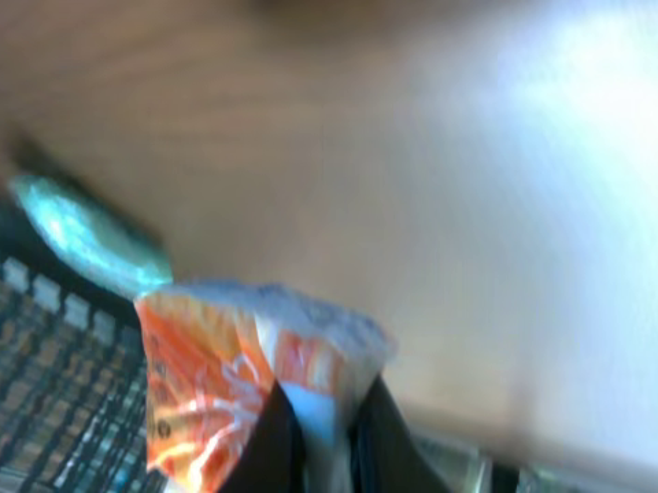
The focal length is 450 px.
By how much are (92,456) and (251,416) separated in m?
0.469

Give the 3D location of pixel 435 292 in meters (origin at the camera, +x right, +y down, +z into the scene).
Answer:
(0.047, 0.020, 0.198)

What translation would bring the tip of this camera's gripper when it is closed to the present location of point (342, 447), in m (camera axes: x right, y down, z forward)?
(0.005, -0.001, -0.021)

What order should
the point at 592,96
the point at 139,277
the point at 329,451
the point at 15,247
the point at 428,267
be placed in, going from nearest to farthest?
the point at 329,451 → the point at 592,96 → the point at 428,267 → the point at 139,277 → the point at 15,247

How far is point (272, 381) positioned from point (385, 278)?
0.406ft

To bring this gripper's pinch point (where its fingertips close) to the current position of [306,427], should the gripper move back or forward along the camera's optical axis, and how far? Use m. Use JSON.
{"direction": "back", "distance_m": 0.021}

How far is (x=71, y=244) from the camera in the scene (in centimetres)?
28.3

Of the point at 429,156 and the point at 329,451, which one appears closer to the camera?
the point at 329,451

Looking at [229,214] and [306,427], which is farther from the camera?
[229,214]

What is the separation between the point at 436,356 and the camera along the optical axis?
0.836ft

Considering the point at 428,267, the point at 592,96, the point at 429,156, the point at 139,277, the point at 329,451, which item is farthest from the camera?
the point at 139,277

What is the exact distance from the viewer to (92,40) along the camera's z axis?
0.515ft

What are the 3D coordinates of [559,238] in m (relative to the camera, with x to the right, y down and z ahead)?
(0.072, -0.002, 0.139)

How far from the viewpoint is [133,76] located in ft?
0.538

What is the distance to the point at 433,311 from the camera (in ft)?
0.700

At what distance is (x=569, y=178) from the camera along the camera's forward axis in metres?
0.120

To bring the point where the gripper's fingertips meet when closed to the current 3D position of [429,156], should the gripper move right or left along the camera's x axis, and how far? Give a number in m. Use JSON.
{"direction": "right", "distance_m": 0.033}

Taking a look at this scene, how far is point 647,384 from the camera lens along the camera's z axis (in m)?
0.184

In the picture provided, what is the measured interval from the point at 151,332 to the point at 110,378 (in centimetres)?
43.2

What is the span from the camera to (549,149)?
0.379 feet

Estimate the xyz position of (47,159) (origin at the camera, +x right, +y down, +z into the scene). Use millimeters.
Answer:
(-174, -54, 268)

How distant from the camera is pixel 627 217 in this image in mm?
122

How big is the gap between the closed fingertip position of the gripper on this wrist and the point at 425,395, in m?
0.246

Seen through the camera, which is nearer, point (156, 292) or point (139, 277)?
point (156, 292)

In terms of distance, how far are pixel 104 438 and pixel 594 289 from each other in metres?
0.498

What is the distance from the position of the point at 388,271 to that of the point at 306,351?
4.88 inches

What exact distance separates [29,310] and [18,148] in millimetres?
212
